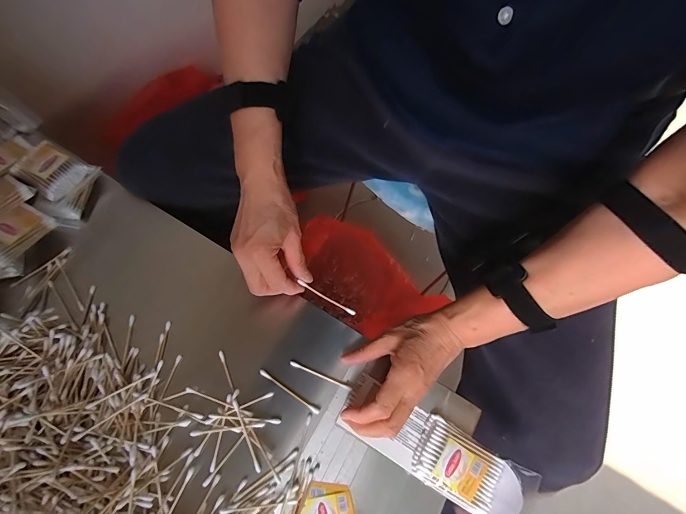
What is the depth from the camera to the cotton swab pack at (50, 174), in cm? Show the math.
Edges: (30, 152), (79, 189)
Actual size across the view ≈ 7.4 cm
Size in pixels = √((79 − 30)² + (189 − 152)²) = 61 px
Focal length ≈ 350 px
Depth = focal length × actual size ÷ size in pixels = 350 × 7.4 ÷ 61 = 42.5 cm
